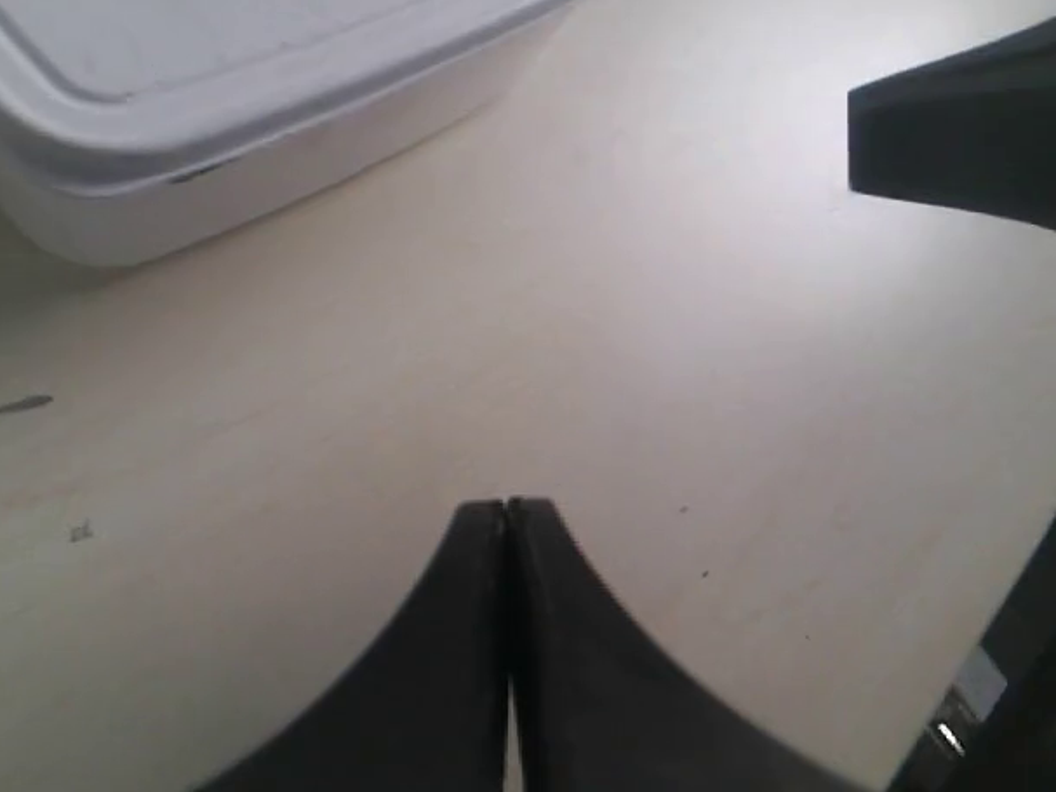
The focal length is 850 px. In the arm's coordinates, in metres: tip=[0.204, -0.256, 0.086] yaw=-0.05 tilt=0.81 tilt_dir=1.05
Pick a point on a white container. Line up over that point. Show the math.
White container: at (223, 122)
Where the gripper would land: (327, 596)
Error right in the picture ≈ -0.041 m
Error up in the picture ≈ 0.081 m
Picture right, in the arm's axes = (cos(yaw), sin(yaw)) = (cos(-0.05), sin(-0.05)) = (0.999, -0.050)
Picture up, in the arm's axes = (-sin(yaw), cos(yaw)) = (0.050, 0.999)
Move = error right · picture right + error up · picture up = -0.041 · (0.999, -0.050) + 0.081 · (0.050, 0.999) = (-0.037, 0.083) m
New position = tip + move = (0.204, -0.256) + (-0.037, 0.083) = (0.167, -0.173) m
Length of the move = √((-0.037)² + 0.083²) = 0.091 m
Lined up before moving (within 0.02 m)? 0.091 ≥ 0.02, so no
